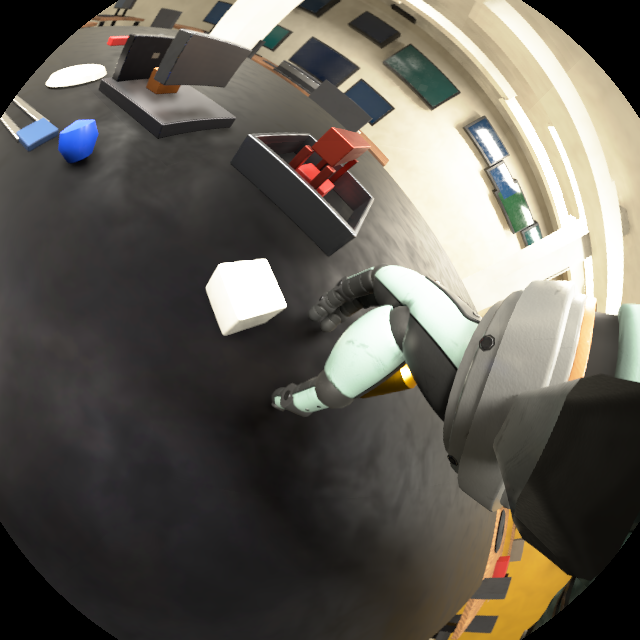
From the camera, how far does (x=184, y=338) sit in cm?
11.0

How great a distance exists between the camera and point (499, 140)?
217.3 centimetres

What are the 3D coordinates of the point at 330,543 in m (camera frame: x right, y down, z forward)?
(0.008, 0.163, 0.109)

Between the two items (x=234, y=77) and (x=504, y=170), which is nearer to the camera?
(x=234, y=77)

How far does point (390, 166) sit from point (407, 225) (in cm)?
415.7

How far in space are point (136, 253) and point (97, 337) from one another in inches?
2.19

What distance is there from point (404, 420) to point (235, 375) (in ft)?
0.619

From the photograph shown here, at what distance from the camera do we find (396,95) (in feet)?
8.142

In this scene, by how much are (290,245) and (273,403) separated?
13.7 centimetres

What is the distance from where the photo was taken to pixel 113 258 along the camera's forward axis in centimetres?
9.0

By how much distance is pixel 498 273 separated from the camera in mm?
1879

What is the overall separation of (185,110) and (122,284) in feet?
0.707

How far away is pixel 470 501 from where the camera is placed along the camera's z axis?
297mm

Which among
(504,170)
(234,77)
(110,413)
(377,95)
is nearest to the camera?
(110,413)

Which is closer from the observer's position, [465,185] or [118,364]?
[118,364]

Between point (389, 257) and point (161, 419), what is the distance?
36.9 cm

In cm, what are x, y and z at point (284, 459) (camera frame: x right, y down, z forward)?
(-2.2, 8.6, 12.1)

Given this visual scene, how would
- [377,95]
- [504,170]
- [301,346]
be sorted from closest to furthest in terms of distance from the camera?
[301,346] → [377,95] → [504,170]

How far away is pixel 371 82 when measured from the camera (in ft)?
7.925

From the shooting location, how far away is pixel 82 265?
7.4 centimetres

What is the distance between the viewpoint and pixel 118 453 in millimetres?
63

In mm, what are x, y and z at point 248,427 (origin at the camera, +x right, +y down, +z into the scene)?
(-41, 61, 116)

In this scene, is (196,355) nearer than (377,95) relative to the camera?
Yes
